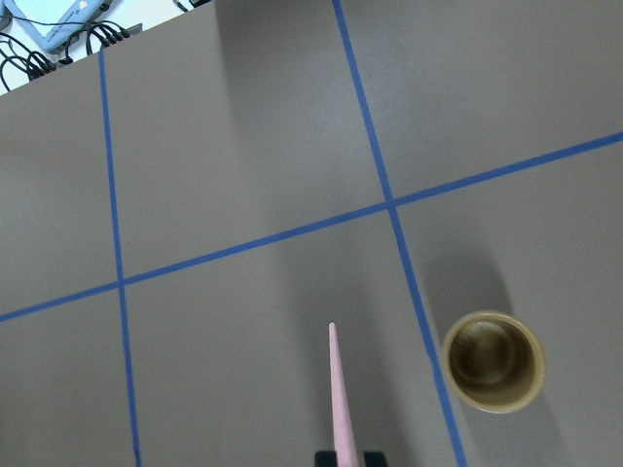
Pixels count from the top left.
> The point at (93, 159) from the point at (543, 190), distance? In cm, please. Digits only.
64.3
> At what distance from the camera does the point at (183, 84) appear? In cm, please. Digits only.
68.9
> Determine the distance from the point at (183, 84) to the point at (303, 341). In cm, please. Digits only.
42.8
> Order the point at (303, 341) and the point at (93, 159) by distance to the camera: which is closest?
point at (303, 341)
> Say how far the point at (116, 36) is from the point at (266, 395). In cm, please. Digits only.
69.9
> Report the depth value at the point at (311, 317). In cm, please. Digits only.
55.7
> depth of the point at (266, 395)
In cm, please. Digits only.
55.4
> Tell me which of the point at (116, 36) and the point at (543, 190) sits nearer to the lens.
point at (543, 190)
